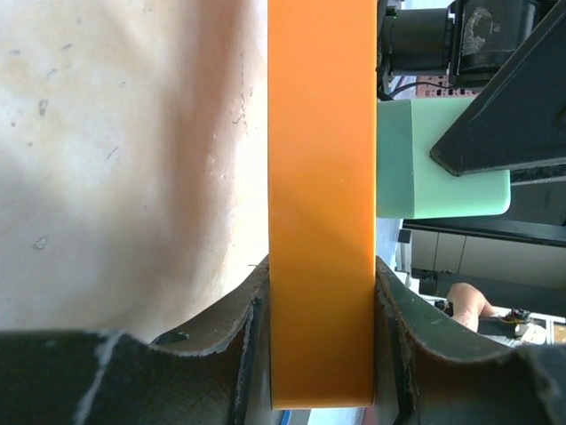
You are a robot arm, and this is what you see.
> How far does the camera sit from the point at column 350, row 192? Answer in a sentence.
The photo places the point at column 350, row 192 at a depth of 0.11 m.
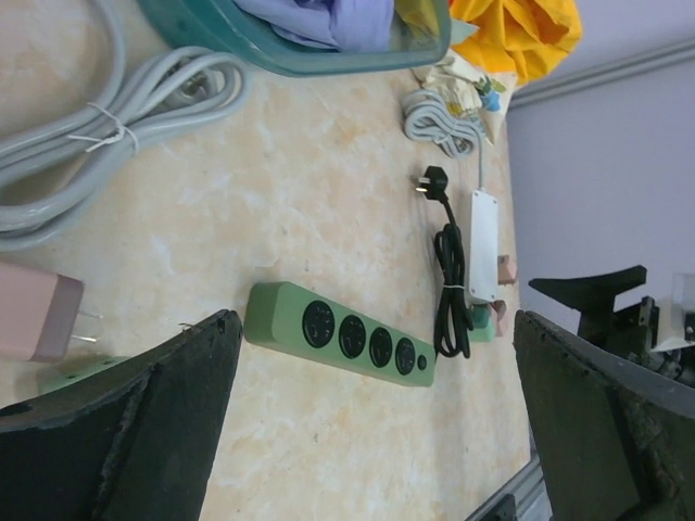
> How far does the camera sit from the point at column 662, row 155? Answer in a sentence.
The photo places the point at column 662, row 155 at a depth of 0.81 m.
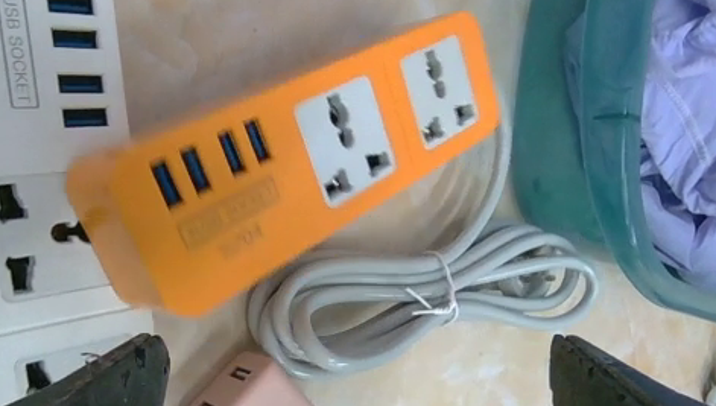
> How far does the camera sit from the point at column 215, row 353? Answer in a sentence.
The photo places the point at column 215, row 353 at a depth of 0.25 m.
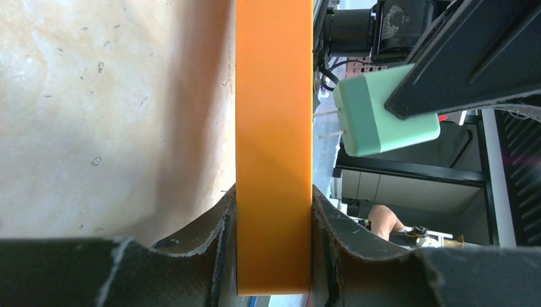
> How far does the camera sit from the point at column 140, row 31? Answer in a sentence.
The photo places the point at column 140, row 31 at a depth of 0.10 m.
